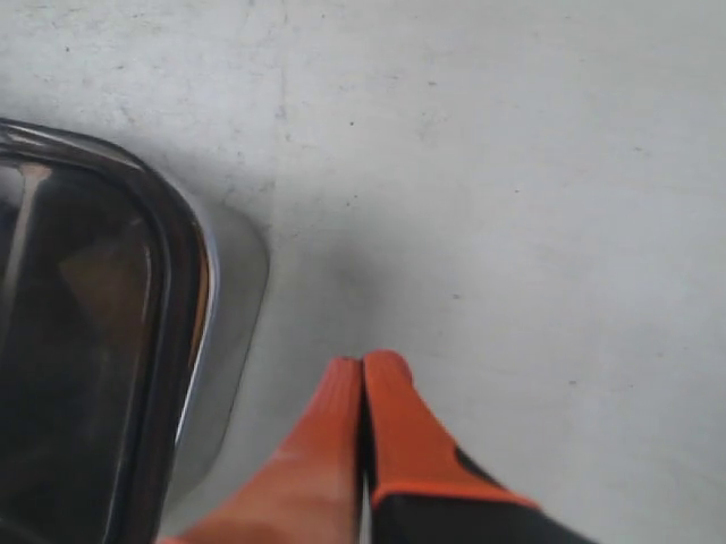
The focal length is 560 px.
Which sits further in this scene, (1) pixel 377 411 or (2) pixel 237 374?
(2) pixel 237 374

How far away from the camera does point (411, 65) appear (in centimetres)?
21.4

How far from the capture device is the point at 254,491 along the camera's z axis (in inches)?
2.78

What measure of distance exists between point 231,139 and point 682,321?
0.183 meters

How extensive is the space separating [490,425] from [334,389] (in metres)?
0.130

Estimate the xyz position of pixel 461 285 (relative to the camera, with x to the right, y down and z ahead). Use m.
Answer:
(0.038, 0.014, 0.211)

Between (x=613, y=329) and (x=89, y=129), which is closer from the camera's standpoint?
(x=613, y=329)

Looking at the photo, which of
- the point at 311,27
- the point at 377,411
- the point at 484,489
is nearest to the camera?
the point at 484,489

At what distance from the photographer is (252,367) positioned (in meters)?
0.236

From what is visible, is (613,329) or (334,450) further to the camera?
(613,329)

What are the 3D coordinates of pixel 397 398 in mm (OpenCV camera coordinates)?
(6, 25, 95)

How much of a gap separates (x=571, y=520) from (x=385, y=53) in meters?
0.186

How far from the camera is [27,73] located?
0.867 feet

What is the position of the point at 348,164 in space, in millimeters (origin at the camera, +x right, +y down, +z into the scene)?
(-5, -33, 222)

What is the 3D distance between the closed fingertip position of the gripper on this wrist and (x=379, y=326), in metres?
0.100

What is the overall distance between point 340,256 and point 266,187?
43 millimetres

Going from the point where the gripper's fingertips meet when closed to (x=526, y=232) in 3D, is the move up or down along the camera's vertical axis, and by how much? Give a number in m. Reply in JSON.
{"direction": "up", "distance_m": 0.039}

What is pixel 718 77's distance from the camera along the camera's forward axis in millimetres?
185

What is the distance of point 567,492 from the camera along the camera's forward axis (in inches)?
7.97

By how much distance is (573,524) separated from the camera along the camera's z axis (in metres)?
0.202

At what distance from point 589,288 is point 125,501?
0.168 metres

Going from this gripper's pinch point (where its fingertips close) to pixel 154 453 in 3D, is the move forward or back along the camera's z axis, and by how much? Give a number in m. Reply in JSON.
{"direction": "forward", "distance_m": 0.055}

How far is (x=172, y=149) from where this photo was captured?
244 mm

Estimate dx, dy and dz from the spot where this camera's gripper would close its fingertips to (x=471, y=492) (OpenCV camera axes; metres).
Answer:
(0.012, -0.004, -0.052)

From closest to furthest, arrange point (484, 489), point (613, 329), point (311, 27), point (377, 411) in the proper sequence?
point (484, 489) → point (377, 411) → point (613, 329) → point (311, 27)

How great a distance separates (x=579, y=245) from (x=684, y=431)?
0.071 meters

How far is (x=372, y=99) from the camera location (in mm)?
219
